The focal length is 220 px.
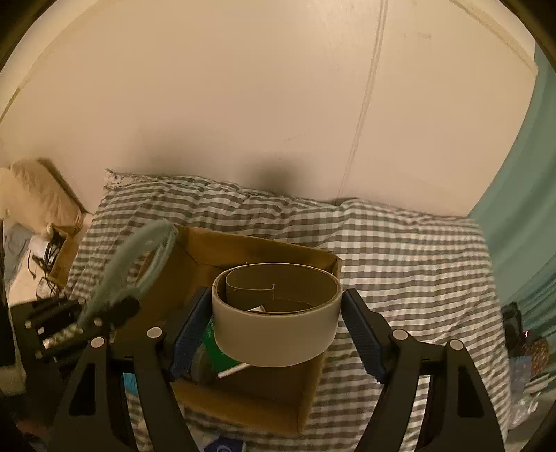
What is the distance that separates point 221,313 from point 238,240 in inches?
6.31

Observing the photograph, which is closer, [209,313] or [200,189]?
[209,313]

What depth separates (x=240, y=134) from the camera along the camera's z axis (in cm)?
31.6

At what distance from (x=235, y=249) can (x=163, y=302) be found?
128 mm

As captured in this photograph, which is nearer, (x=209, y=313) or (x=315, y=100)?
(x=209, y=313)

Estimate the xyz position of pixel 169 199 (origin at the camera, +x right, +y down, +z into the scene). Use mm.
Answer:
(-207, -51, 370)

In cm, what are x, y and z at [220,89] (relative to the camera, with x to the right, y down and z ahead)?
(-8.1, -19.4, 25.2)

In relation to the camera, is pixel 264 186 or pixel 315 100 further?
pixel 264 186

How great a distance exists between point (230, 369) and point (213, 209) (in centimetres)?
26.5

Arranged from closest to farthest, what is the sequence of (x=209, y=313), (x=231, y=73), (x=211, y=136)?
(x=209, y=313) → (x=231, y=73) → (x=211, y=136)

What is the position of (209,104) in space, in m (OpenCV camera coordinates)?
(-0.102, -0.183, 0.271)

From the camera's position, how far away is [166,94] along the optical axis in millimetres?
251

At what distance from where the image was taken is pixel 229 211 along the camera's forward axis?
36.7 cm

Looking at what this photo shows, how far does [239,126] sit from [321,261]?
23.4 cm

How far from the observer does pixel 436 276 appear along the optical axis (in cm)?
28.6

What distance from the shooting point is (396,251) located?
31.6 cm

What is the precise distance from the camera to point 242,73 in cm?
23.1

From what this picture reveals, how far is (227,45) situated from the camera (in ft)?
0.642

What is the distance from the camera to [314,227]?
0.344m

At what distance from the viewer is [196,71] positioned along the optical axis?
225mm

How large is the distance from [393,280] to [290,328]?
0.278 m

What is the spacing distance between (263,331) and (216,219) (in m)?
0.300

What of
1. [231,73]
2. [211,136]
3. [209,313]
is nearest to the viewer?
[209,313]
